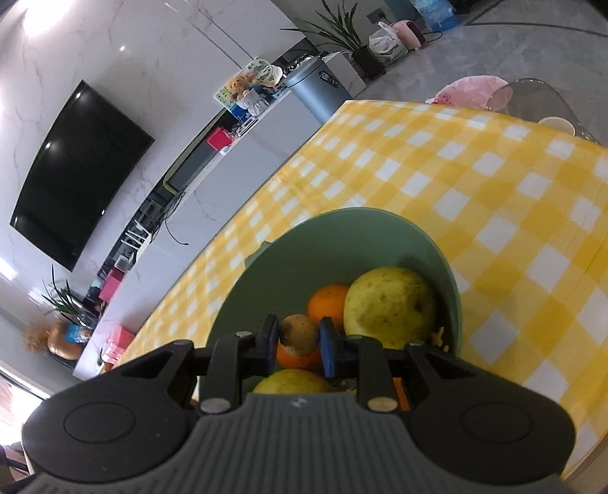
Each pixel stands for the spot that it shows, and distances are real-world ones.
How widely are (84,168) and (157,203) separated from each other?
59.9cm

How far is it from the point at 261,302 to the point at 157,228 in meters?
1.752

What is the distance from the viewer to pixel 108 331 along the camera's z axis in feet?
6.027

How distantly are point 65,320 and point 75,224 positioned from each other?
942mm

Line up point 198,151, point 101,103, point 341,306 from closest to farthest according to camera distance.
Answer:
point 341,306 < point 101,103 < point 198,151

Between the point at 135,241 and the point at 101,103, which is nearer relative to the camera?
the point at 101,103

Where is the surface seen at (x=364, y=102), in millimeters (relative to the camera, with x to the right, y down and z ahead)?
(124, -288, 474)

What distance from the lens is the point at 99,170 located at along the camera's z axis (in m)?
1.454

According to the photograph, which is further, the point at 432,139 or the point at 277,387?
the point at 432,139

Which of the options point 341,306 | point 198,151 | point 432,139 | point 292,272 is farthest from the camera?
point 198,151

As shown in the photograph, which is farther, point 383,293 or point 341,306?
point 341,306

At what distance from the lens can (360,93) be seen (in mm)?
1586

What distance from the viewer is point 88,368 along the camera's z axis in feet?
6.371

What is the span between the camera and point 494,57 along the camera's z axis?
3.004 feet

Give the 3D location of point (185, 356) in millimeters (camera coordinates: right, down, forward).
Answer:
(-35, 31, 78)

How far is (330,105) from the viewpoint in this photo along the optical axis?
1.369 m

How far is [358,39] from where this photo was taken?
1.451 metres

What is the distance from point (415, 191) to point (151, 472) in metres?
0.297

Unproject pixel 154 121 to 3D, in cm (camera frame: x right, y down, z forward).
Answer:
(-93.3, -86.0, 151.2)

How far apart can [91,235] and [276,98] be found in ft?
5.314

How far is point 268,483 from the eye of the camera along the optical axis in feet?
0.116

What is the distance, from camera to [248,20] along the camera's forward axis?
1.356 m

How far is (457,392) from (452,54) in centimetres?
186.5
